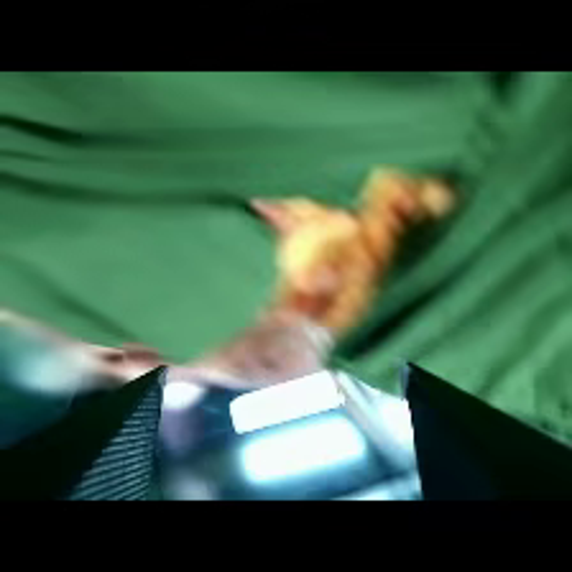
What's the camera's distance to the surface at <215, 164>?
0.227 metres.
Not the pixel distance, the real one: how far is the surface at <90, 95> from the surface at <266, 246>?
0.084 metres.
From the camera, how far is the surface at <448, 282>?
0.266 metres.
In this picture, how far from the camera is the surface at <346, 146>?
0.236 metres.
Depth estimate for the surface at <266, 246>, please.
0.242 metres.
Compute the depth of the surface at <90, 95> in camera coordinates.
0.210 metres.
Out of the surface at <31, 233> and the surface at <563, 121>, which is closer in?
The surface at <31, 233>.
